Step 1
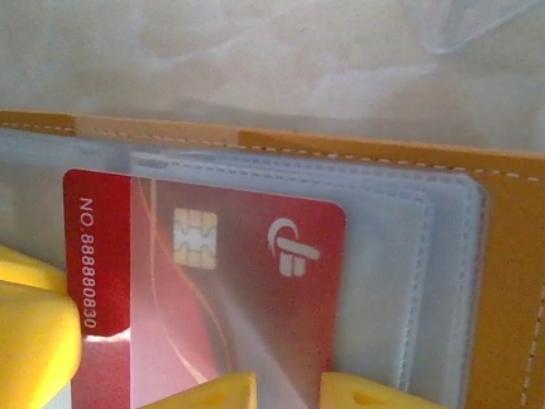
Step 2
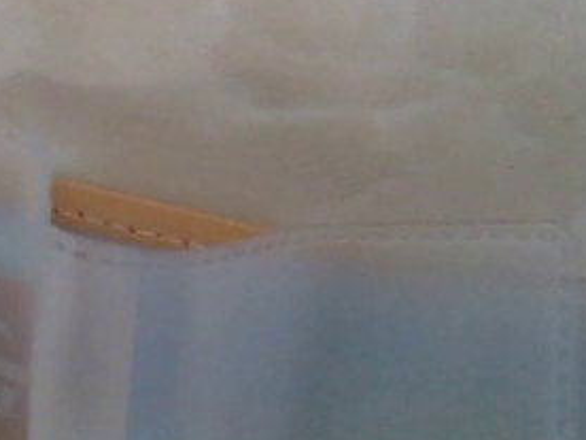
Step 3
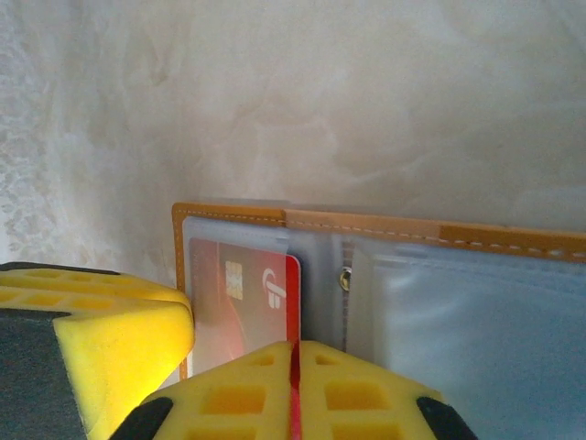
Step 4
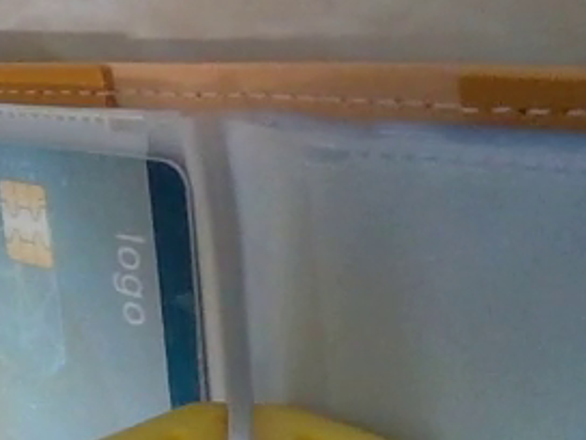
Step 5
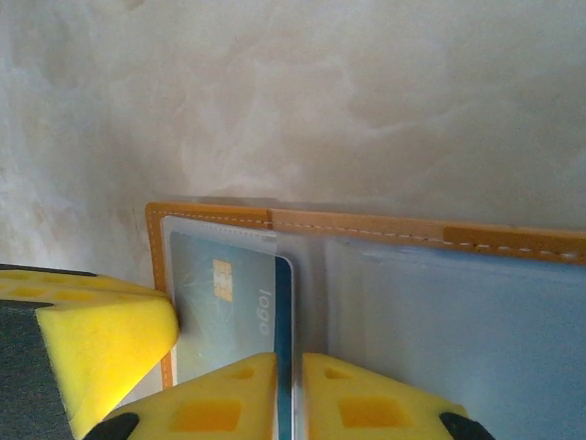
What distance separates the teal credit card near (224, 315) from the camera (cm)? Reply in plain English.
The distance between the camera and the teal credit card near (224, 315) comes out to 11.2 cm.
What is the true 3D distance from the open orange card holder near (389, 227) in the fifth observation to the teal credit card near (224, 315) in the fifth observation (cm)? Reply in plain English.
The teal credit card near (224, 315) in the fifth observation lies at a distance from the open orange card holder near (389, 227) in the fifth observation of about 5.7 cm.
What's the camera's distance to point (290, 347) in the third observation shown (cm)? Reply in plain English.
Along the camera's viewing axis, point (290, 347) in the third observation shown is 8.5 cm out.
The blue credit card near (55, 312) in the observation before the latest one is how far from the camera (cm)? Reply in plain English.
The estimated depth of the blue credit card near (55, 312) in the observation before the latest one from the camera is 11.2 cm.
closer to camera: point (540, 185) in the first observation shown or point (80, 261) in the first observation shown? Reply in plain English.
Checking point (540, 185) in the first observation shown against point (80, 261) in the first observation shown, the one with less depth is point (540, 185) in the first observation shown.
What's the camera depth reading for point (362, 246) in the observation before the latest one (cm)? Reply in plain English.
The distance between the lens and point (362, 246) in the observation before the latest one is 8.7 cm.
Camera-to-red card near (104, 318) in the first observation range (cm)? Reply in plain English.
The range from the camera to the red card near (104, 318) in the first observation is 10.0 cm.
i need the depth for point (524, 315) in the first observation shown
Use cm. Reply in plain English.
In camera coordinates, point (524, 315) in the first observation shown has a depth of 7.4 cm.
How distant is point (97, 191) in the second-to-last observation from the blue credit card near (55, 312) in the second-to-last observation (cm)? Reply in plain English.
The distance separating the blue credit card near (55, 312) in the second-to-last observation and point (97, 191) in the second-to-last observation is roughly 2.1 cm.
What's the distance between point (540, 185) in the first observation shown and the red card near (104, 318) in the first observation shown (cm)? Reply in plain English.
The straight-line distance between point (540, 185) in the first observation shown and the red card near (104, 318) in the first observation shown is 8.3 cm.
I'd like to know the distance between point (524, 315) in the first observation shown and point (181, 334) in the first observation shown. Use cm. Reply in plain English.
Point (524, 315) in the first observation shown and point (181, 334) in the first observation shown sit about 6.1 cm from each other.
